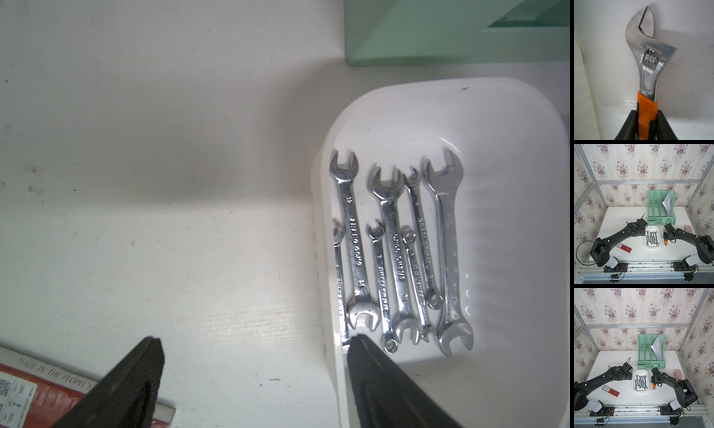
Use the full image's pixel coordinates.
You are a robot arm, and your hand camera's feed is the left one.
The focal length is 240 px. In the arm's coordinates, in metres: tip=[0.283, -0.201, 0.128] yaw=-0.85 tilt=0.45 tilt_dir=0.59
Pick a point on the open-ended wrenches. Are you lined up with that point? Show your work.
Open-ended wrenches: at (396, 252)
Spot straight below the gripper: (250, 268)
Error right in the picture: about 0.132 m
Error up in the picture: about 0.012 m
Picture right, in the arm's axes = (cos(yaw), sin(yaw)) = (cos(-0.85), sin(-0.85)) = (0.660, -0.751)
Picture up, in the arm's axes = (-sin(yaw), cos(yaw)) = (0.751, 0.660)
Move = error right * picture right + error up * picture up = 0.132 * (0.660, -0.751) + 0.012 * (0.751, 0.660) = (0.096, -0.091) m
Goal = tip + move = (0.283, -0.201) + (0.096, -0.091) = (0.379, -0.292) m
Length of the move = sqrt(0.096^2 + (-0.091)^2) = 0.132 m
Lined up (within 0.02 m)? 0.132 >= 0.02, so no
